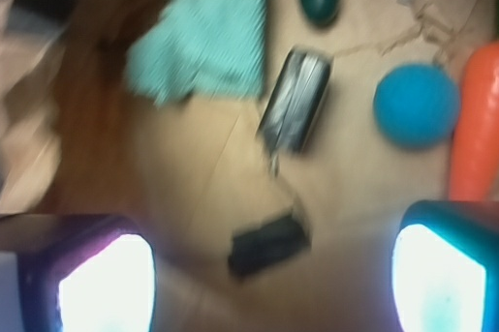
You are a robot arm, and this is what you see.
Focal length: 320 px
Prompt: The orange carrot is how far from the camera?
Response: Looks like 137 mm.

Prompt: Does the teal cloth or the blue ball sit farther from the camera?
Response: The teal cloth is more distant.

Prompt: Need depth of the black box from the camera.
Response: Maybe 152 mm.

